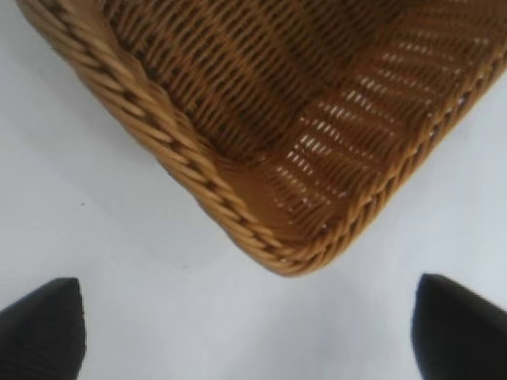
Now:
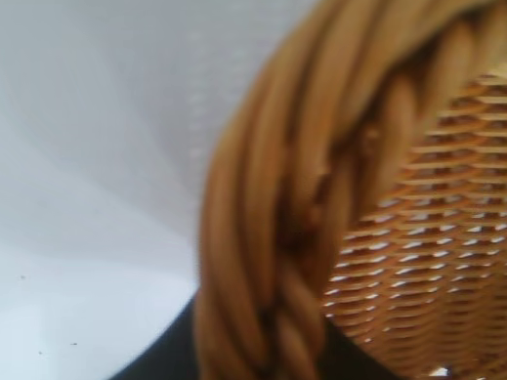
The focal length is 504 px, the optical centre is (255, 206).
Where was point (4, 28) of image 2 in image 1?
out of view
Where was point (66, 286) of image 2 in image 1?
[68, 144]
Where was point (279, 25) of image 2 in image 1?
out of view
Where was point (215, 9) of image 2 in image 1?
out of view
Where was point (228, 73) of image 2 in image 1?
out of view
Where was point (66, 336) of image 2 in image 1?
[74, 191]
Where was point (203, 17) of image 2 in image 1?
out of view
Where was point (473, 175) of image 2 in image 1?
out of view
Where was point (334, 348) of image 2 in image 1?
on the gripper
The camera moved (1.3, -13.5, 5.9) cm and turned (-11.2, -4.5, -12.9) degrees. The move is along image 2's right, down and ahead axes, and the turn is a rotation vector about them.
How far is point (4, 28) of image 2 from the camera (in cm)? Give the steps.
In image 1: out of view, so can't triangulate
Depth by eye ≈ 15.6 cm
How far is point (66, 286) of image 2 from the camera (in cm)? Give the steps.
In image 1: (68, 144)
Lens distortion: small
Without the rotation = (68, 144) rotated by (11.2, 4.5, 12.9) degrees = (133, 6)
Parallax in y = 6 - 286 = -280 px
Pixels from centre = 6 - 206 = -200 px
Depth = (focal length * move down - pixels from centre * move ahead) / parallax = (504 * (-13.5) - (-200) * 5.9) / (-280) = (-6804 - (-1180)) / (-280) = -5624 / (-280) = 20.1 cm
